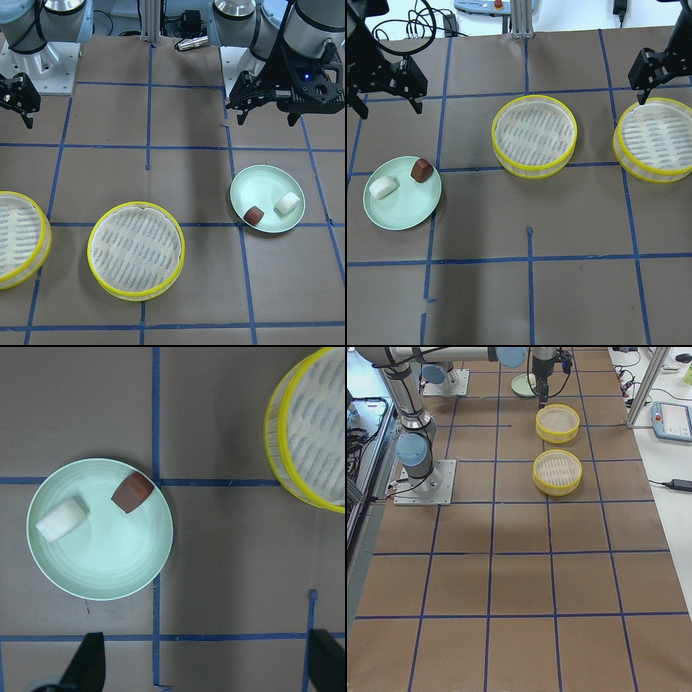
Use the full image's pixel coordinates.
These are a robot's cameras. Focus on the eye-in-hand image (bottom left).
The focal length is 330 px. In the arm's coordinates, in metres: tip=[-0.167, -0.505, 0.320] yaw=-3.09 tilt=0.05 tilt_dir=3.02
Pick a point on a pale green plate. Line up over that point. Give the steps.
Pale green plate: at (101, 584)
Spot straight below the gripper: (178, 533)
Error right in the image: about -0.114 m
Error up in the image: about -0.071 m
Image right, in the arm's axes = (cos(yaw), sin(yaw)) = (cos(-3.09), sin(-3.09)) = (-0.999, -0.052)
Image up, in the arm's axes = (-sin(yaw), cos(yaw)) = (0.052, -0.999)
Move = error right * image right + error up * image up = -0.114 * (-0.999, -0.052) + (-0.071) * (0.052, -0.999) = (0.110, 0.077) m
Target = tip + move = (-0.167, -0.505) + (0.110, 0.077) = (-0.057, -0.428) m
Distance to move = sqrt(0.110^2 + 0.077^2) = 0.134 m
Already lined up (within 0.02 m)? 0.134 >= 0.02, so no
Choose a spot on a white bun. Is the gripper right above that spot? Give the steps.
White bun: at (60, 519)
Spot straight below the gripper: (178, 533)
Error right in the image: about -0.155 m
Error up in the image: about 0.029 m
Image right, in the arm's axes = (cos(yaw), sin(yaw)) = (cos(-3.09), sin(-3.09)) = (-0.999, -0.052)
Image up, in the arm's axes = (-sin(yaw), cos(yaw)) = (0.052, -0.999)
Move = error right * image right + error up * image up = -0.155 * (-0.999, -0.052) + 0.029 * (0.052, -0.999) = (0.156, -0.021) m
Target = tip + move = (-0.167, -0.505) + (0.156, -0.021) = (-0.011, -0.526) m
Distance to move = sqrt(0.156^2 + (-0.021)^2) = 0.157 m
Lined up (within 0.02 m)? 0.157 >= 0.02, so no
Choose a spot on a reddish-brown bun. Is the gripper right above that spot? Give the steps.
Reddish-brown bun: at (133, 492)
Spot straight below the gripper: (178, 533)
Error right in the image: about -0.058 m
Error up in the image: about 0.063 m
Image right, in the arm's axes = (cos(yaw), sin(yaw)) = (cos(-3.09), sin(-3.09)) = (-0.999, -0.052)
Image up, in the arm's axes = (-sin(yaw), cos(yaw)) = (0.052, -0.999)
Move = error right * image right + error up * image up = -0.058 * (-0.999, -0.052) + 0.063 * (0.052, -0.999) = (0.061, -0.060) m
Target = tip + move = (-0.167, -0.505) + (0.061, -0.060) = (-0.106, -0.565) m
Distance to move = sqrt(0.061^2 + (-0.060)^2) = 0.086 m
Lined up (within 0.02 m)? 0.086 >= 0.02, so no
